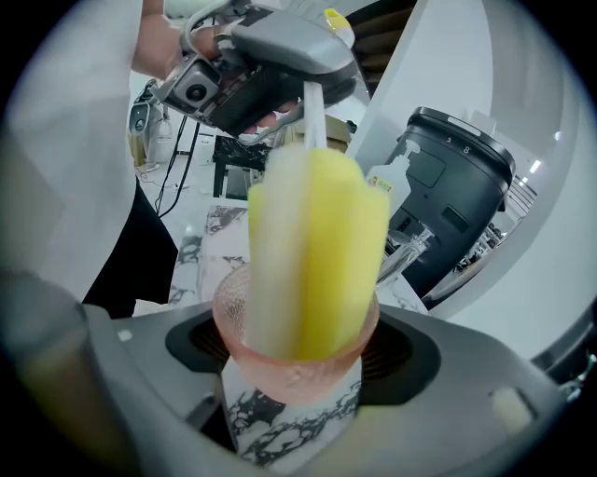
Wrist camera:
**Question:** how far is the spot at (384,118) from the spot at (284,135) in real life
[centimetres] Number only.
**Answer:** 78.1

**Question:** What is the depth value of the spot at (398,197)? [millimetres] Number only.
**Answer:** 270

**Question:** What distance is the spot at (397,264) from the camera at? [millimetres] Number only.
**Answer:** 261

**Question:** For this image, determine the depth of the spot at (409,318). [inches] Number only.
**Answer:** 2.4

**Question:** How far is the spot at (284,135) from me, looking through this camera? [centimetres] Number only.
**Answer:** 105.0

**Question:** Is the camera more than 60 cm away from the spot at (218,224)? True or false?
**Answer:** False.

